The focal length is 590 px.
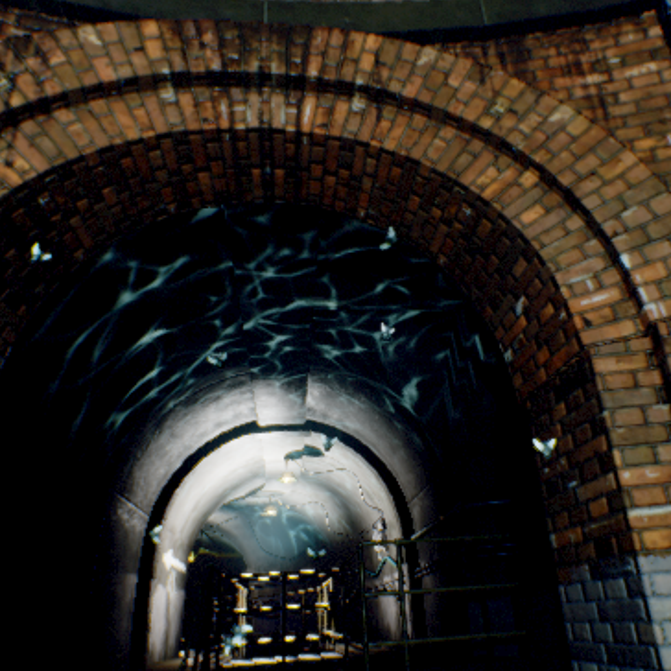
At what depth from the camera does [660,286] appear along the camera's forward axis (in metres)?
2.78

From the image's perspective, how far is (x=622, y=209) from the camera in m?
3.00

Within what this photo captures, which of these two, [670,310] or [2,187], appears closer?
[670,310]

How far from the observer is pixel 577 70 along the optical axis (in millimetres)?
3616

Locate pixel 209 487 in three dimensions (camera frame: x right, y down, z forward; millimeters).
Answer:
(-2659, 3292, 12714)

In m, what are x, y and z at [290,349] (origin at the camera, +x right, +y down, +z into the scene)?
(-0.56, 0.20, 7.71)

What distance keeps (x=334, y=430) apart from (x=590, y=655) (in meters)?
7.91

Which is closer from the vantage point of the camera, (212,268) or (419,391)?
(212,268)

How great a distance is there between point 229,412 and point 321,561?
31.2 ft

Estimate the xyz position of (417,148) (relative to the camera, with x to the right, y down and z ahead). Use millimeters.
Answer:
(502, -1107, 3543)

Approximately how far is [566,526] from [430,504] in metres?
5.80

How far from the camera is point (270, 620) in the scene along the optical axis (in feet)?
60.2

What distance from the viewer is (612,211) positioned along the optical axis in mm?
3013

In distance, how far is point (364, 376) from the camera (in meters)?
8.23

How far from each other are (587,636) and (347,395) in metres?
6.37

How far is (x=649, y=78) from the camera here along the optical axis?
3472 mm

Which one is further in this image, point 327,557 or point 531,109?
point 327,557

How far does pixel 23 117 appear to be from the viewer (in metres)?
3.26

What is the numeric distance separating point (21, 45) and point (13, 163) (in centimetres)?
68

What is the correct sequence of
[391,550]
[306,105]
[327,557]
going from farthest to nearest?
[327,557], [391,550], [306,105]

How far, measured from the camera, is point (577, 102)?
11.5 ft

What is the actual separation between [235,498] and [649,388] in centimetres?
1544

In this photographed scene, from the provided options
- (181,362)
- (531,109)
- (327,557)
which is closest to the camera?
(531,109)
